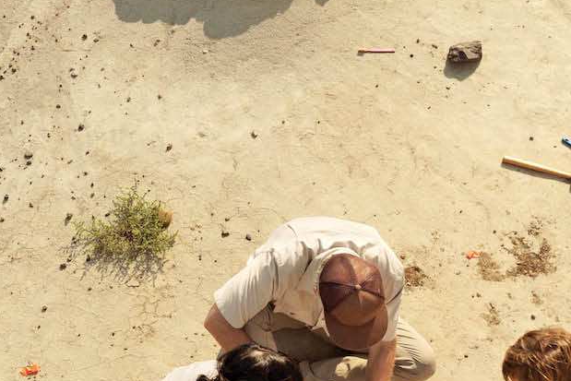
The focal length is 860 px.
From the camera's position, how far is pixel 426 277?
520cm

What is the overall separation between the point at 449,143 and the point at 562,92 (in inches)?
35.3

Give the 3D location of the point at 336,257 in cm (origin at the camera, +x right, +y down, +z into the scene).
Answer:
(21, 29, 371)

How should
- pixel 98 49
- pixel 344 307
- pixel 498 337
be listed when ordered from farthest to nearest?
pixel 98 49 > pixel 498 337 > pixel 344 307

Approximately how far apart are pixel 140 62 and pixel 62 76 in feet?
1.84

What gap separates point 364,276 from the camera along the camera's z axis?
366cm

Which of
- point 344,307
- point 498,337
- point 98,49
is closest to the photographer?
point 344,307

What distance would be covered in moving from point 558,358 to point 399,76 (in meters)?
2.92

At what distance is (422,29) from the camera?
6244mm

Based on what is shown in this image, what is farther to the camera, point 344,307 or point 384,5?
point 384,5

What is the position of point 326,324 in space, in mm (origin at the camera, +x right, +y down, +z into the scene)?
(171, 589, 3819)

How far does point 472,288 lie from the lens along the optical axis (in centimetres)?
517

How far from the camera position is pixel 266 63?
605 cm

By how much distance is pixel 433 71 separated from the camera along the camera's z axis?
6.06m

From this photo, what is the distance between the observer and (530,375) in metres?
3.51

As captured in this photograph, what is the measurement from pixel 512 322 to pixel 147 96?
2745mm

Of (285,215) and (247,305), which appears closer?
(247,305)

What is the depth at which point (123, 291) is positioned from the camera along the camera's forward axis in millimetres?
5039

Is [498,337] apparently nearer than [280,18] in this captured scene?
Yes

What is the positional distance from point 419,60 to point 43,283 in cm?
297

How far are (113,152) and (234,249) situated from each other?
1093 mm

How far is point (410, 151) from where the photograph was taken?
224 inches

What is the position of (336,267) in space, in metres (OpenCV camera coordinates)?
(0.21, 0.33, 3.66)
